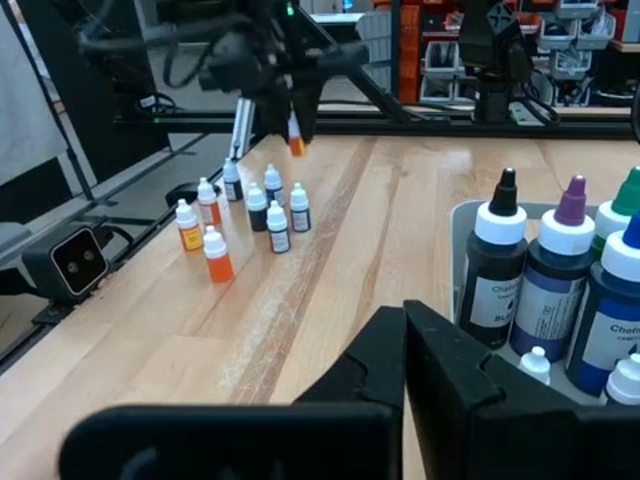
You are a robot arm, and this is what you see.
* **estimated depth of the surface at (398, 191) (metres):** 0.50
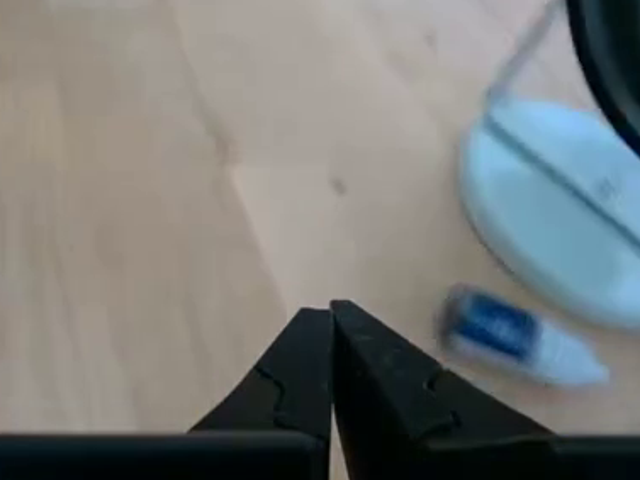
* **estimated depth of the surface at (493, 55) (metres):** 0.29
